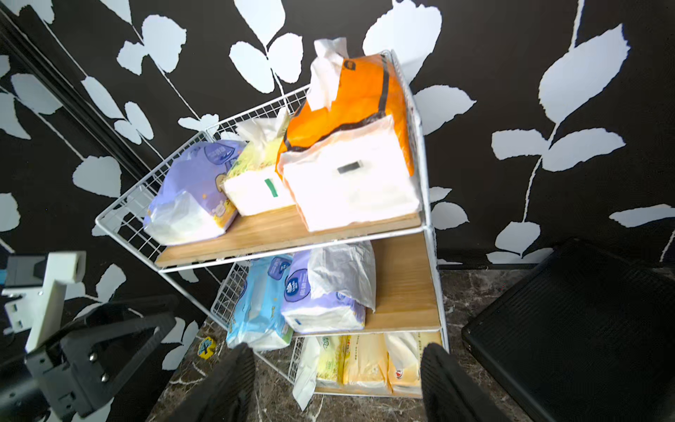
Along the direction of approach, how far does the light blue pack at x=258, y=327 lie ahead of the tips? 6 inches
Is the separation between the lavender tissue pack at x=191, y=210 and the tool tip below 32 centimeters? yes
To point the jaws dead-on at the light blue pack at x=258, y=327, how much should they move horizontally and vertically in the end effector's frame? 4 inches left and 7 inches down
